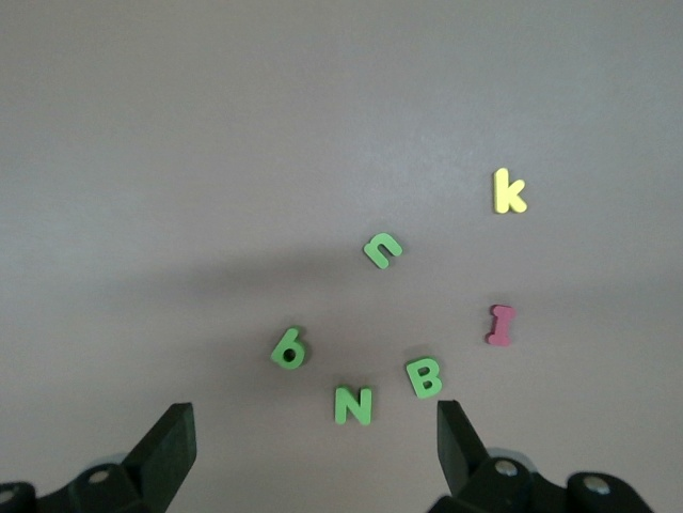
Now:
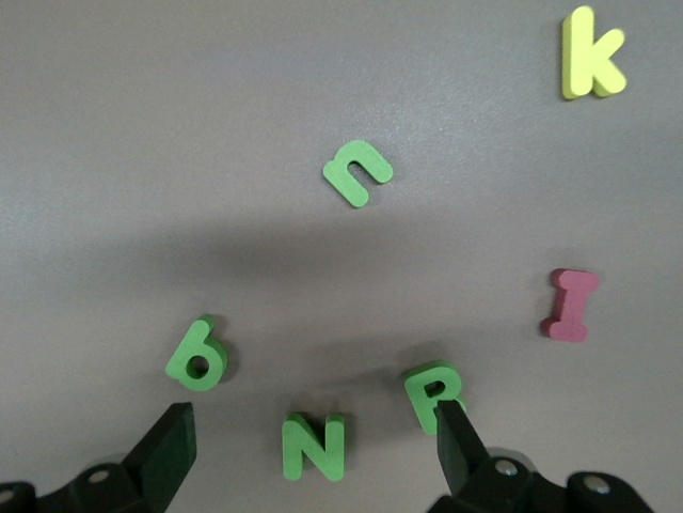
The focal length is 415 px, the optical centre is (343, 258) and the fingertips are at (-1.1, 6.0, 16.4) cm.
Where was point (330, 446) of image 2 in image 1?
[363, 404]
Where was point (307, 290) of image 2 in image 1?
[352, 313]
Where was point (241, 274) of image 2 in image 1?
[315, 303]
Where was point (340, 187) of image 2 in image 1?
[373, 257]
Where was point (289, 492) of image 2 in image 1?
[338, 432]
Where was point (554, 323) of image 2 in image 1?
[491, 335]
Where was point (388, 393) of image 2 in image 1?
[397, 374]
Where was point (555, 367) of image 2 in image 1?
[493, 361]
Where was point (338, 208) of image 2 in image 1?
[371, 269]
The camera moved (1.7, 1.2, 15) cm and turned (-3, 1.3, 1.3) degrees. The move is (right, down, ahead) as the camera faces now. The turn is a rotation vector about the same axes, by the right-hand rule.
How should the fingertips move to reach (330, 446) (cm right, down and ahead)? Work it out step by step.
In image 1: (363, 404)
Lens distortion: small
Corrected for the turn = (363, 404) rotated by (3, -1.3, -1.3) degrees = (356, 380)
Disparity in y = 380 - 446 = -66 px
Pixels from centre = 380 - 258 = 122 px
Depth = (focal length * move down - pixels from centre * move ahead) / disparity = (415 * 1.2 - 122 * 15) / (-66) = (498 - 1830) / (-66) = -1332 / (-66) = 20.2 cm
Right of the camera ≈ -0.6 cm
Down from the camera ≈ 9.3 cm
Offset = (right, down, depth) - fingertips = (-0.6, 9.3, 20.2) - (-1.1, 6.0, 16.4) = (0.5, 3.3, 3.8) cm
Would the fingertips close on that exact spot? no
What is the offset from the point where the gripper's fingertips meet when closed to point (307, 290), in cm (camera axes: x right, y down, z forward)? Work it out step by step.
In image 1: (352, 313)
Lens distortion: small
Corrected for the turn = (352, 313) rotated by (3, -1.3, -1.3) degrees = (344, 291)
Disparity in x = 344 - 307 = 37 px
Pixels from centre = 344 - 343 = 1 px
Depth = (focal length * move right - pixels from centre * move ahead) / disparity = (415 * 1.7 - 1 * 15) / 37 = (705.5 - 15) / 37 = 690.5 / 37 = 18.7 cm
Right of the camera = (x - centre x) * depth / focal length = (307 - 343) * 18.7 / 415 = -1.6 cm
Down from the camera = (y - centre y) * depth / focal length = (290 - 258) * 18.7 / 415 = 1.4 cm
Offset = (right, down, depth) - fingertips = (-1.6, 1.4, 18.7) - (-1.1, 6.0, 16.4) = (-0.5, -4.6, 2.3) cm
Would the fingertips close on that exact spot? no
